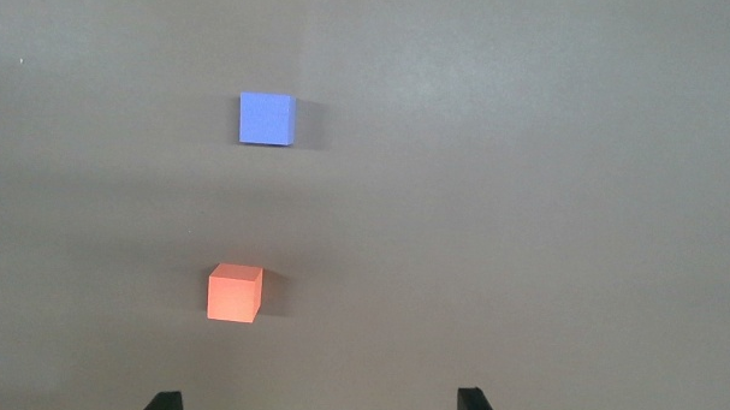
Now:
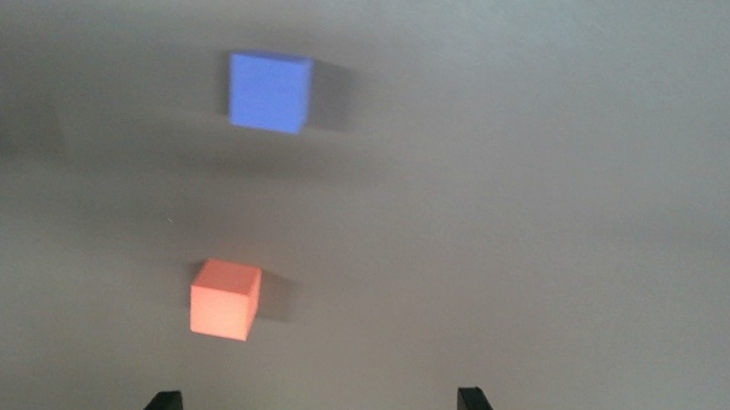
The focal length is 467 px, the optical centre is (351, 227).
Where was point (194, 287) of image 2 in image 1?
[211, 278]
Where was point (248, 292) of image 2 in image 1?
[255, 281]
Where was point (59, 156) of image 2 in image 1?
[104, 187]
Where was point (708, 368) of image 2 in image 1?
[639, 325]
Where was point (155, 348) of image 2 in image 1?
[173, 353]
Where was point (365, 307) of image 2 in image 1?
[351, 295]
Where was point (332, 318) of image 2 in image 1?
[324, 308]
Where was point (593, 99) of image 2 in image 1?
[501, 111]
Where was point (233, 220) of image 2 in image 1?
[241, 228]
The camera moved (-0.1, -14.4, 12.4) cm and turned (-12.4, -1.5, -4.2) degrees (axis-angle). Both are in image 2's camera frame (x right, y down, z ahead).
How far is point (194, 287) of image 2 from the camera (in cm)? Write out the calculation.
In image 1: (211, 278)
Lens distortion: small
Without the rotation = (211, 278) rotated by (12.4, 1.5, 4.2) degrees = (224, 167)
Parallax in y = 167 - 287 = -120 px
Pixels from centre = 167 - 227 = -60 px
Depth = (focal length * move down - pixels from centre * move ahead) / parallax = (467 * (-14.4) - (-60) * 12.4) / (-120) = (-6724.8 - (-744)) / (-120) = -5980.8 / (-120) = 49.8 cm
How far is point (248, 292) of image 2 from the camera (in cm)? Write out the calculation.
In image 1: (255, 281)
Lens distortion: small
Without the rotation = (255, 281) rotated by (12.4, 1.5, 4.2) degrees = (268, 173)
Parallax in y = 173 - 292 = -119 px
Pixels from centre = 173 - 227 = -54 px
Depth = (focal length * move down - pixels from centre * move ahead) / parallax = (467 * (-14.4) - (-54) * 12.4) / (-119) = (-6724.8 - (-669.6)) / (-119) = -6055.2 / (-119) = 50.9 cm
